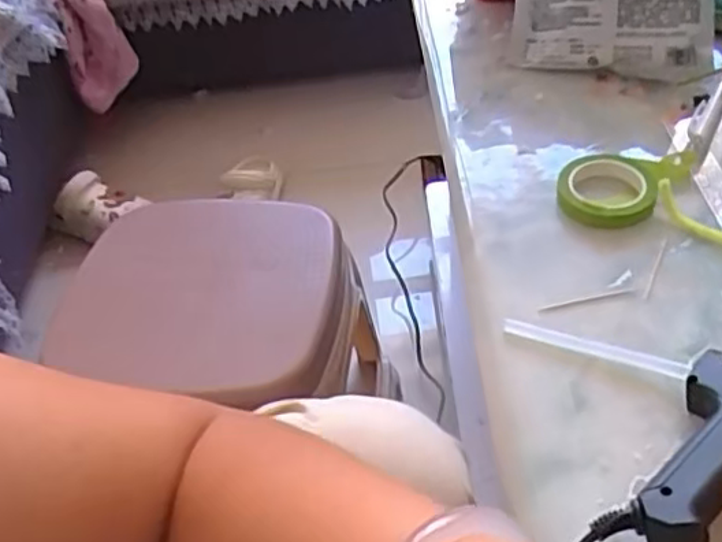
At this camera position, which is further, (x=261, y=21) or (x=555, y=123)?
(x=261, y=21)

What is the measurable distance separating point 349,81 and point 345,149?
7.84 inches

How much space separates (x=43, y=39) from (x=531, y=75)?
0.72 meters

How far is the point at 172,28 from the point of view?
1.36 meters

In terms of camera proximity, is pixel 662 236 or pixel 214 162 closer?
pixel 662 236

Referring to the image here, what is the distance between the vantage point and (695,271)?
1.462ft

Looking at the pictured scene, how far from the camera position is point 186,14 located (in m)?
1.32

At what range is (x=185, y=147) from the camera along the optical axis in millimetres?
1373

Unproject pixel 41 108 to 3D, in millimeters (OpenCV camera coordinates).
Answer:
(-525, -269, 1291)

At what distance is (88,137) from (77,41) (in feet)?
0.62

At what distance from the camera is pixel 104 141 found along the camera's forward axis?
1.38 metres

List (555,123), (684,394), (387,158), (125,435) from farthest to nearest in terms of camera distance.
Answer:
(387,158)
(555,123)
(684,394)
(125,435)

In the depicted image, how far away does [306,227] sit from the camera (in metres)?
0.73

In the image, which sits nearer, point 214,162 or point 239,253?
point 239,253

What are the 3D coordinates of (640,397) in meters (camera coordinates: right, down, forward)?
(0.143, 0.065, 0.392)

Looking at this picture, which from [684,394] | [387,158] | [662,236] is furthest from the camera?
[387,158]

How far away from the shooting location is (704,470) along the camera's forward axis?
330 millimetres

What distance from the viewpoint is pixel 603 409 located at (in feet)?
1.27

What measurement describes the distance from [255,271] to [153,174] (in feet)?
2.43

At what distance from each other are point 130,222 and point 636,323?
53.1 centimetres

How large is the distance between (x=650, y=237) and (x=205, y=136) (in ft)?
3.38

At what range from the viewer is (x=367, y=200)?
1305 millimetres

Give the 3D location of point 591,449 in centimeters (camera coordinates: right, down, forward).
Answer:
(11.1, 8.5, 37.0)
